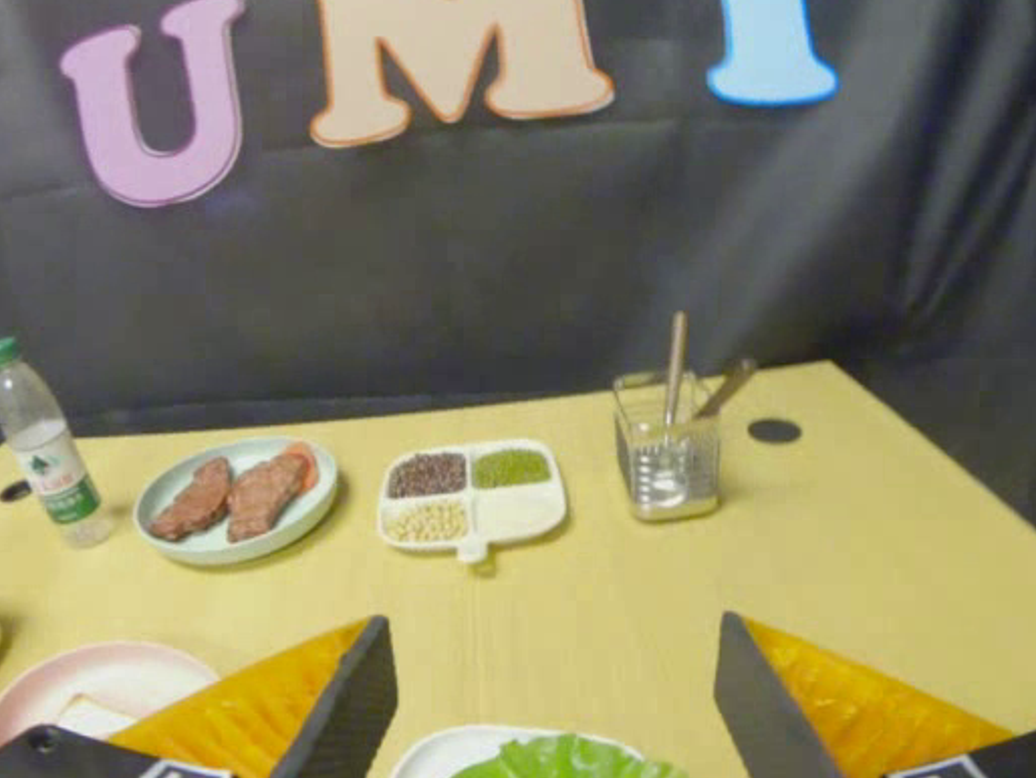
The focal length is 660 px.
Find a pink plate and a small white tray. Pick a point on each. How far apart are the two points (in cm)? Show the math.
Pink plate: at (134, 678), depth ≈ 32.0 cm
Small white tray: at (521, 510), depth ≈ 52.3 cm
Offset in the image plane ≈ 27.2 cm
Depth offset = 52.3 - 32.0 = 20.3 cm
Total distance = √(offset in the image plane² + depth offset²) = √(27.2² + 20.3²) = 33.9 cm
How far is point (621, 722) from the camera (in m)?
0.323
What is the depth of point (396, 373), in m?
0.874
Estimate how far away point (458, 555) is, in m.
0.475
